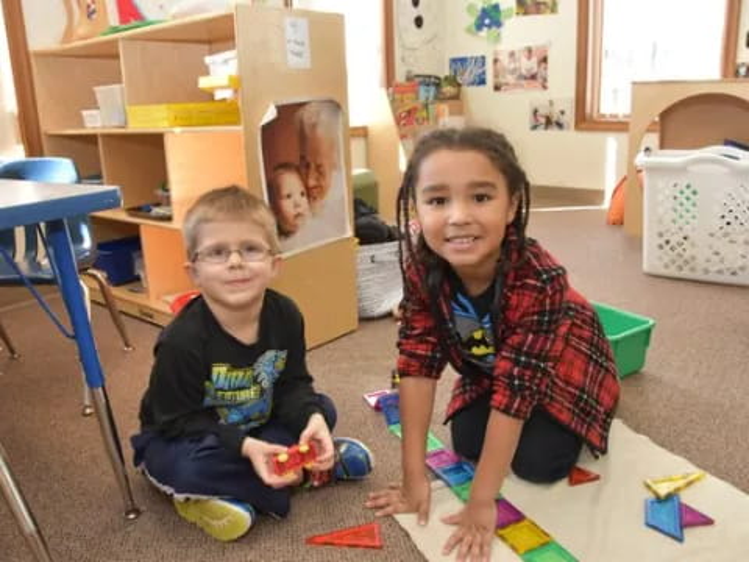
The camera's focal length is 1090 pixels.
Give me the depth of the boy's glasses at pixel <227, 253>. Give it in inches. approximately 80.0 inches
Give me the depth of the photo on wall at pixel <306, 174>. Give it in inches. approximately 110.3 inches
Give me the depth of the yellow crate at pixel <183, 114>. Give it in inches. approximately 112.2 inches
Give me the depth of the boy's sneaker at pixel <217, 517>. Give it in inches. approximately 79.8 inches
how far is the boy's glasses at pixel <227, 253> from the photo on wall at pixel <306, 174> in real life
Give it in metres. approximately 0.808 metres
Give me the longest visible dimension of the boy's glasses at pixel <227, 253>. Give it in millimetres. approximately 143 millimetres
